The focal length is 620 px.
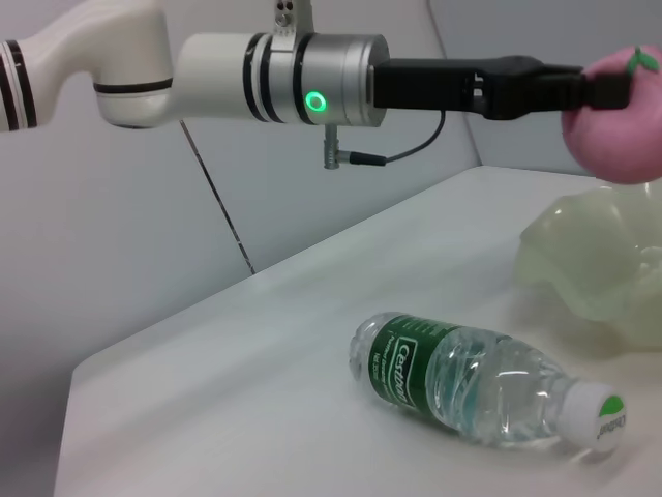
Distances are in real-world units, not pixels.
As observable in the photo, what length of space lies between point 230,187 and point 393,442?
19.64 inches

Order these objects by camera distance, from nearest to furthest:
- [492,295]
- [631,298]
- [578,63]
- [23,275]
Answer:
[631,298]
[492,295]
[578,63]
[23,275]

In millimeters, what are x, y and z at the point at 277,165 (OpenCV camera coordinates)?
(-79, -112, 826)

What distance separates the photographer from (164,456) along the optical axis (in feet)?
1.598

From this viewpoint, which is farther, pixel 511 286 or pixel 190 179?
pixel 190 179

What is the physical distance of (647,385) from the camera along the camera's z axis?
357mm

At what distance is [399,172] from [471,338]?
532mm

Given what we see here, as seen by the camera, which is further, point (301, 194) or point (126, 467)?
point (301, 194)

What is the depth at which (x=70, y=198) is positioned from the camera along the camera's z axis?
75.4 centimetres

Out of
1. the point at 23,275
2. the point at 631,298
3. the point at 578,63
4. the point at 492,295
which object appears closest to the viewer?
the point at 631,298

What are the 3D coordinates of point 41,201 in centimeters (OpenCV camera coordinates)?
(-35.0, -5.8, 74.8)

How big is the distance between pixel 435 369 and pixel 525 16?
0.461 meters

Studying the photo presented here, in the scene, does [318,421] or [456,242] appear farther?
[456,242]

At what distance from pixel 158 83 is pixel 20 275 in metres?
0.432

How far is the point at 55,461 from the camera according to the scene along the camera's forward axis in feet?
2.640

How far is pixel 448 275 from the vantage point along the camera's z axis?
590 mm

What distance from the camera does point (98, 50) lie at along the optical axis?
0.417 metres

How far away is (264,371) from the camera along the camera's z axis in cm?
55.4

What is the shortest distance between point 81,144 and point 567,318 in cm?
58.3

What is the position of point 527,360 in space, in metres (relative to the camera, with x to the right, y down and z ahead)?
(0.101, 0.059, 0.336)

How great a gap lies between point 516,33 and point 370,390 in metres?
0.444

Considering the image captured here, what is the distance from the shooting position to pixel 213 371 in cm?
59.3

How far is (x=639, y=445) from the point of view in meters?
0.320
